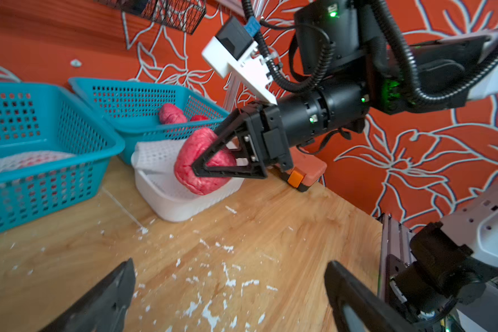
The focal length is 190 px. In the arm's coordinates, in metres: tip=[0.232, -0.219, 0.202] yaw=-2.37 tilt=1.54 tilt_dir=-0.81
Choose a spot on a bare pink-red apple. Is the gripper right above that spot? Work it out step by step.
Bare pink-red apple: pixel (189, 157)
Going straight down, the gripper lands: below the picture
Offset right in the picture: about -0.044 m
Offset up in the picture: about 0.140 m
Picture right, in the arm's axes = (cos(yaw), sin(yaw)) = (cos(-2.37), sin(-2.37)) = (-0.717, -0.697)
Picture up, in the arm's axes = (-sin(yaw), cos(yaw)) = (0.697, -0.717)
Move = offset right * picture right + offset up * picture up = -0.044 * (-0.717, -0.697) + 0.140 * (0.697, -0.717) = (0.129, -0.070) m
New position = tip + move = (0.232, -0.219) + (0.129, -0.070) = (0.361, -0.289) m
Distance to move = sqrt(0.129^2 + (-0.070)^2) = 0.147 m
Lined up (within 0.02 m)? 0.147 >= 0.02, so no
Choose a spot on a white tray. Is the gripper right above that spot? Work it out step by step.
White tray: pixel (180, 209)
Going straight down, the gripper lands: below the picture
Offset right in the picture: about -0.046 m
Offset up in the picture: about 0.180 m
Picture right, in the arm's axes = (cos(yaw), sin(yaw)) = (cos(-2.37), sin(-2.37)) = (-0.717, -0.697)
Picture up, in the arm's axes = (-sin(yaw), cos(yaw)) = (0.697, -0.717)
Move = offset right * picture right + offset up * picture up = -0.046 * (-0.717, -0.697) + 0.180 * (0.697, -0.717) = (0.158, -0.097) m
New position = tip + move = (0.232, -0.219) + (0.158, -0.097) = (0.390, -0.316) m
Distance to move = sqrt(0.158^2 + (-0.097)^2) = 0.185 m
Lined up (within 0.02 m)? 0.185 >= 0.02, so no
